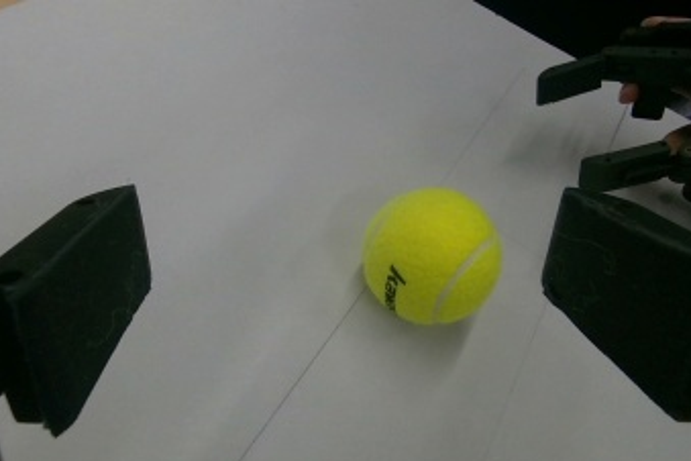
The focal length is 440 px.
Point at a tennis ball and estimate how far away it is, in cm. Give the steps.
Pixel: (431, 243)
Edges: (363, 255), (500, 255)
Size in pixels = 500 - 363 = 137 px
True size ≈ 6.2 cm
Distance = focal length * true size / size in pixels = 440 * 6.2 / 137 = 19.9 cm
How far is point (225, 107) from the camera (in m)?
0.288
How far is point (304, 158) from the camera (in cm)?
28.1
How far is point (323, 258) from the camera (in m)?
0.245
